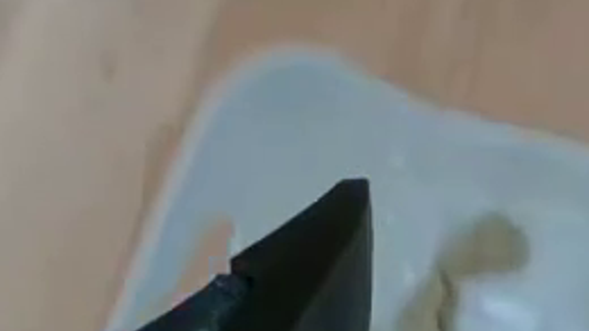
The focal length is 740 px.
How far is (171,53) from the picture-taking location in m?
0.285

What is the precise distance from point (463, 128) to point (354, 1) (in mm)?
64

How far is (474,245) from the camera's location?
0.215 meters

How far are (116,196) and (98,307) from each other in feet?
0.126

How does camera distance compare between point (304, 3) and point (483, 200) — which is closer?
point (483, 200)

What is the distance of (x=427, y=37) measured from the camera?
0.789ft

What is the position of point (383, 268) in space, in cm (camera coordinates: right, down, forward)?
(2.8, 3.1, 22.4)

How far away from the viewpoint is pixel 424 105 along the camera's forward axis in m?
0.235

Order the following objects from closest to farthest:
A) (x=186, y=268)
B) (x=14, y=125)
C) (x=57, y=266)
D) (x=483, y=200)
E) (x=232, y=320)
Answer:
(x=232, y=320), (x=483, y=200), (x=186, y=268), (x=57, y=266), (x=14, y=125)

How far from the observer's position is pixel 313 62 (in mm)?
257

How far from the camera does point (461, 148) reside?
22.5cm

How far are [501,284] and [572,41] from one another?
7.8 cm

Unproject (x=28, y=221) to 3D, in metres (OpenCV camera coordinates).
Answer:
(-0.096, 0.019, 0.293)

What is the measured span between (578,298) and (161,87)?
0.546 ft

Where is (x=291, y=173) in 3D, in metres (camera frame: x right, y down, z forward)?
(0.000, 0.002, 0.250)

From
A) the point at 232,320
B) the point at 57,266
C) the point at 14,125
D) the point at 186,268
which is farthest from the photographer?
the point at 14,125

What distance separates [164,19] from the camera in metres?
0.291

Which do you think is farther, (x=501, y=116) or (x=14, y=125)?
(x=14, y=125)

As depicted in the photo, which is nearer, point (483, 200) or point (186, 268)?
point (483, 200)

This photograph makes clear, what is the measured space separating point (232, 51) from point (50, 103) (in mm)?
80

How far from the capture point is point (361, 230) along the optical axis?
92 millimetres

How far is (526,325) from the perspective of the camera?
20.2 centimetres

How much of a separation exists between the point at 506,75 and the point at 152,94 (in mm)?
132
